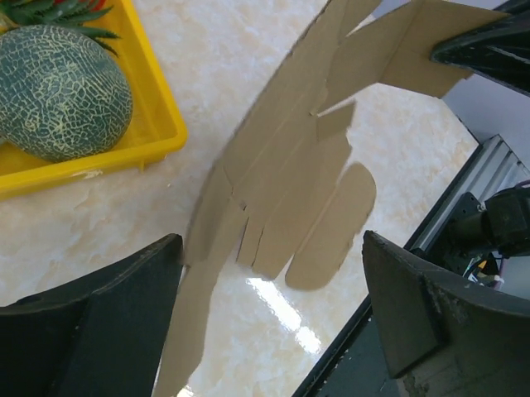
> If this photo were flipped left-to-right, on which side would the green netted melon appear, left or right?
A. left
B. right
B.
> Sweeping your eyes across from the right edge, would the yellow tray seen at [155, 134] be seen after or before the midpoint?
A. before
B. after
B.
